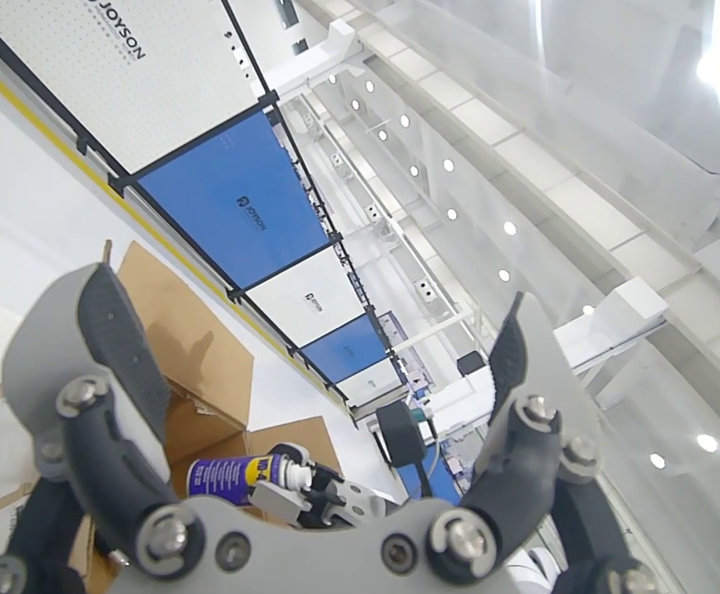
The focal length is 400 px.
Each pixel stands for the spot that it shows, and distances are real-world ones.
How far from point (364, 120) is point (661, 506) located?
896.3cm

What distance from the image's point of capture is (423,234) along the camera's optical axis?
8.50 meters

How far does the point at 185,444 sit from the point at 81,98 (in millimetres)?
2179

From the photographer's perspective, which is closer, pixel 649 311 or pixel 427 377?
pixel 649 311

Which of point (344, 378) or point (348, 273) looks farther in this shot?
point (344, 378)

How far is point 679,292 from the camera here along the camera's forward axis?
4.90 meters

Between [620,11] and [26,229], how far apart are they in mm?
5968

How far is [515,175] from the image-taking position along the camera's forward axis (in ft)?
21.42

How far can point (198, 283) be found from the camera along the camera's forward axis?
2.97m

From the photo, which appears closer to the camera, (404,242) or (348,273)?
(348,273)

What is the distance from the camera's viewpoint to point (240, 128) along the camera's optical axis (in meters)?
2.36

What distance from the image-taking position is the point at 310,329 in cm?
450.8

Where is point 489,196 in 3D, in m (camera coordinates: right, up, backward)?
(2.276, 1.777, -7.132)

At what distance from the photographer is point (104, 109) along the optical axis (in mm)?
1928

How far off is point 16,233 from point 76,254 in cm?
31.1

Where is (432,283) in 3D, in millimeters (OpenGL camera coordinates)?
(1484, 277, -8302)

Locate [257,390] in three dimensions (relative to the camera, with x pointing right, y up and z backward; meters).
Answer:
(-0.831, -0.762, -3.182)

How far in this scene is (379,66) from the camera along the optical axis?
759.0 centimetres

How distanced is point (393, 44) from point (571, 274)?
5.18m

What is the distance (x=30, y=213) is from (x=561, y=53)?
20.469 ft

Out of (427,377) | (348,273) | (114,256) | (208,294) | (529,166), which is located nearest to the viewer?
(114,256)

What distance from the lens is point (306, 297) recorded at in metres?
3.98

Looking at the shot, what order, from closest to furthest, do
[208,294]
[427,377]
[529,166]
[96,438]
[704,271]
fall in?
1. [96,438]
2. [208,294]
3. [704,271]
4. [529,166]
5. [427,377]
